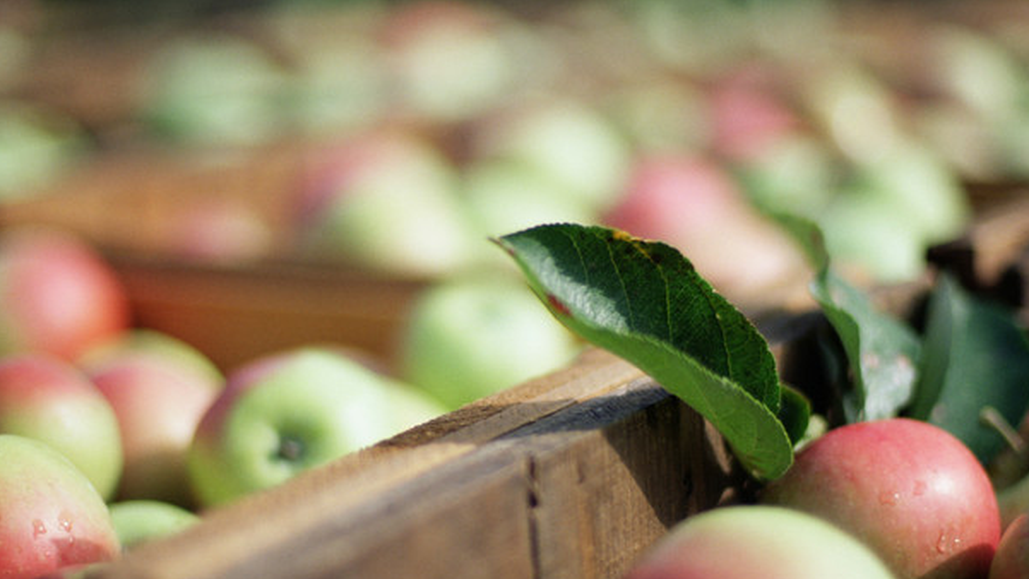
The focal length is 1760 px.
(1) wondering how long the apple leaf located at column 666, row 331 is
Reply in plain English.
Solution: I make the apple leaf located at column 666, row 331 about 88 mm.
